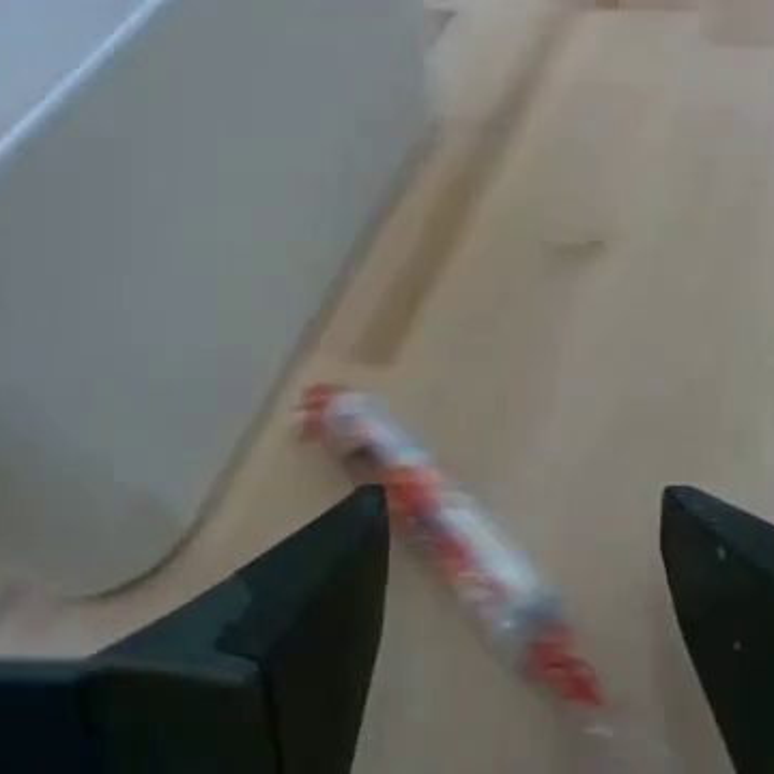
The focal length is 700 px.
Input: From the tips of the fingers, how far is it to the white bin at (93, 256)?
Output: My estimate: 0.078 metres.
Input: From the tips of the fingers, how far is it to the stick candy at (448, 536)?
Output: My estimate: 0.023 metres.
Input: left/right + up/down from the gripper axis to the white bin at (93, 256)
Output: It's 0.067 metres to the left and 0.039 metres up in the gripper's frame.
